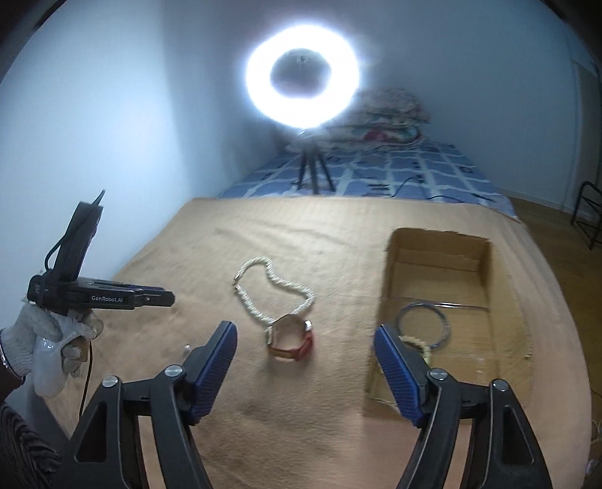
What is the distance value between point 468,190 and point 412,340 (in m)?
0.62

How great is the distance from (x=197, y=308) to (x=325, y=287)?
20.8 centimetres

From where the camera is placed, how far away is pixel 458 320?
0.812ft

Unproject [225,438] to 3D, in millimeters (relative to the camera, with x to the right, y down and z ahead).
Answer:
(-80, 201, 176)

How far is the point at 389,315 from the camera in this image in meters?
0.28

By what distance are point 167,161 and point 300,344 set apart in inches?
25.97

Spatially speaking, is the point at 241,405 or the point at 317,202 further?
the point at 317,202

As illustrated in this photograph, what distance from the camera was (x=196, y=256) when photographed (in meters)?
0.47

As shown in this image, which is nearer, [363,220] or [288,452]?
[288,452]

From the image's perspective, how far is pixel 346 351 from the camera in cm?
25.3

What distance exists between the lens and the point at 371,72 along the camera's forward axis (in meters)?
1.16

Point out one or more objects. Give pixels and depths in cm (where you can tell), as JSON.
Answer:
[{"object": "pale beaded bracelet", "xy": [416, 346]}, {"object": "ring light", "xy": [301, 77]}, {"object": "thin ring bangle", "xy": [423, 324]}, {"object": "open cardboard box", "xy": [489, 271], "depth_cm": 26.6}]

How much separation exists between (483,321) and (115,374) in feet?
1.80

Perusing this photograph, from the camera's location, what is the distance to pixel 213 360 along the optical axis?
0.262 feet

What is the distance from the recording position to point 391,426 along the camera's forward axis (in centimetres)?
16.7

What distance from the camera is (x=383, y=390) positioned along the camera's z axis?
0.650ft

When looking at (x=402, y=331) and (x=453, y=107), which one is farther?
(x=453, y=107)

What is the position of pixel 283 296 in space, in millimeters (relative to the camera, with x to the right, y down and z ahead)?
(-26, 77, 346)
